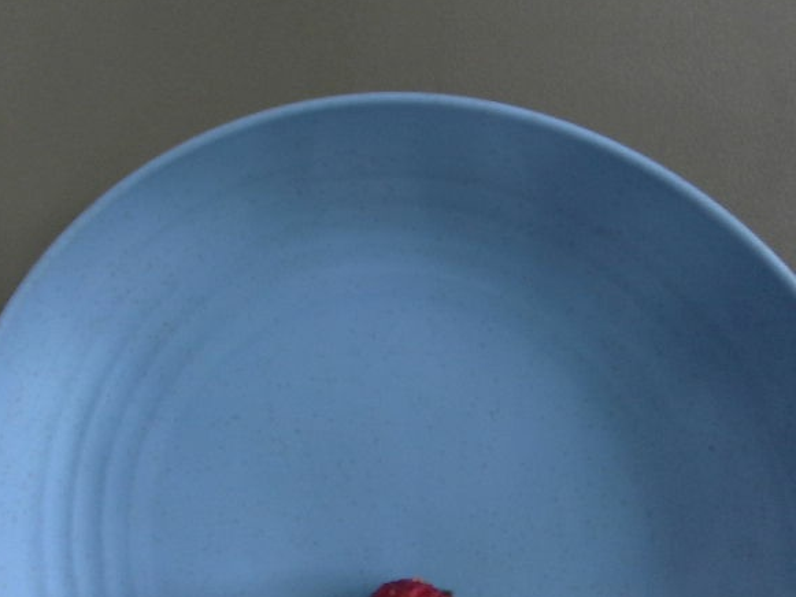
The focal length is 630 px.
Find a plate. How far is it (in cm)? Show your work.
Pixel: (367, 340)
Endpoints: (367, 95), (367, 594)
Apparent size = 594 - 95 = 499 px
Real size ~ 12.6 cm
Distance from the camera = focal length * real size / apparent size = 630 * 12.6 / 499 = 15.9 cm
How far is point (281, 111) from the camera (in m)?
0.14
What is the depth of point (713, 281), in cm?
14.1
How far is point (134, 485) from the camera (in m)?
0.17
